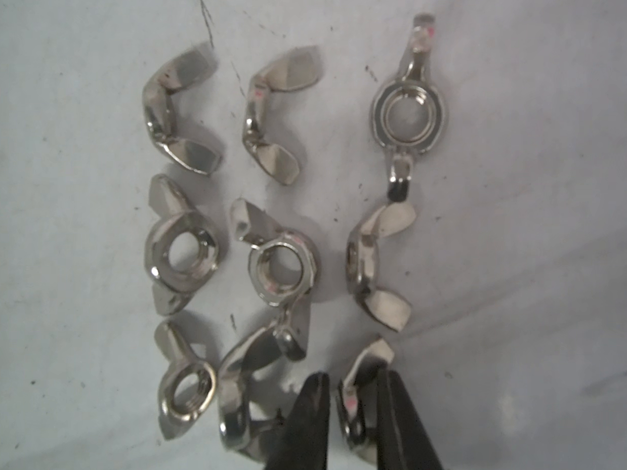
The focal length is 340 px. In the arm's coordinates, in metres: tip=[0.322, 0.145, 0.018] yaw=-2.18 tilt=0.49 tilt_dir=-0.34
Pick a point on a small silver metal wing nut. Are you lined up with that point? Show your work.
Small silver metal wing nut: pixel (351, 411)
Where the gripper would land: (357, 391)
Gap right in the image ~ -0.001 m
Gap up in the image ~ -0.003 m
Image right, in the arm's axes = (cos(yaw), sin(yaw)) = (cos(-2.18), sin(-2.18)) = (-0.572, -0.820)
Image up, in the arm's axes = (-sin(yaw), cos(yaw)) = (0.820, -0.572)
Move = gap right * image right + gap up * image up = -0.001 * (-0.572, -0.820) + (-0.003) * (0.820, -0.572) = (-0.002, 0.003) m
Target = tip + move = (0.322, 0.145) + (-0.002, 0.003) = (0.320, 0.148) m
Length of the move = sqrt((-0.002)**2 + 0.003**2) = 0.004 m
Lined up (within 0.02 m)? 0.004 < 0.02, so yes
